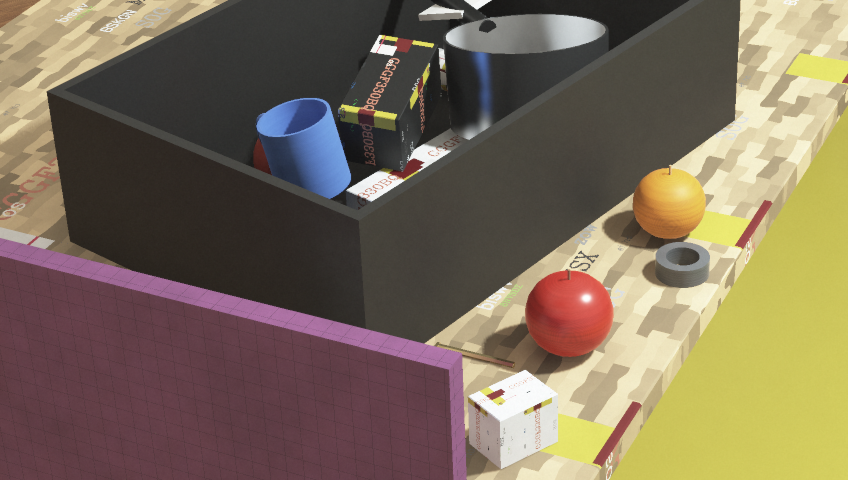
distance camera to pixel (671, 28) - 2.01 m
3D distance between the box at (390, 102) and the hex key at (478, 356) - 0.31 m
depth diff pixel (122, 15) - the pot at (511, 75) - 0.47 m
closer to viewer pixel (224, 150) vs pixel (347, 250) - pixel (347, 250)
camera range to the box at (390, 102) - 2.00 m
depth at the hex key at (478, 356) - 1.81 m
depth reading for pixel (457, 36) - 2.11 m
